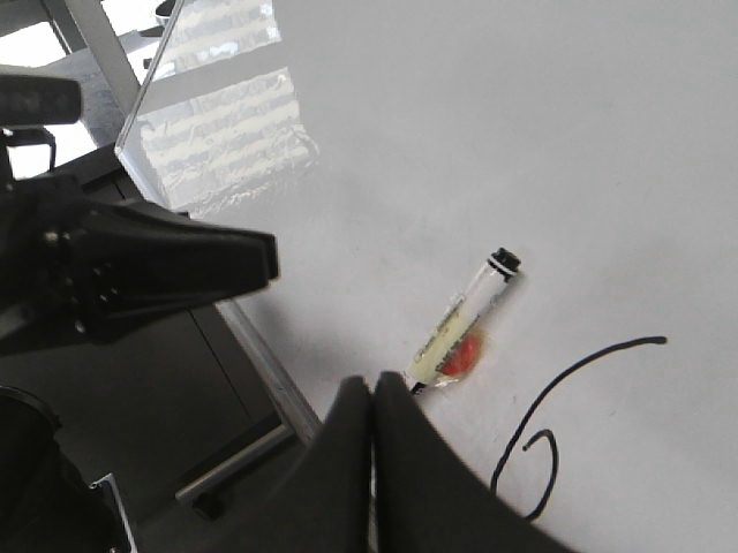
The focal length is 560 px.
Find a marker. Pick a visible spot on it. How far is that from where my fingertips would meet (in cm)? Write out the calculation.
Where the fingertips would meet: at (376, 417), depth ≈ 11.7 cm
Marker: at (452, 348), depth ≈ 28.6 cm
Ahead = object depth - fingertip depth = 28.6 - 11.7 = 16.9 cm
Right of the fingertips ≈ 3.9 cm
Down from the fingertips ≈ 1.1 cm
Total distance = √(ahead² + right² + down²) = √(16.9² + 3.9² + 1.1²) = 17.4 cm
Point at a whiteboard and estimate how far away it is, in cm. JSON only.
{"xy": [406, 138], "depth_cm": 38.1}
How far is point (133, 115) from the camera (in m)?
0.818
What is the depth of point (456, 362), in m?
0.293
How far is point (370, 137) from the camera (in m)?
0.410
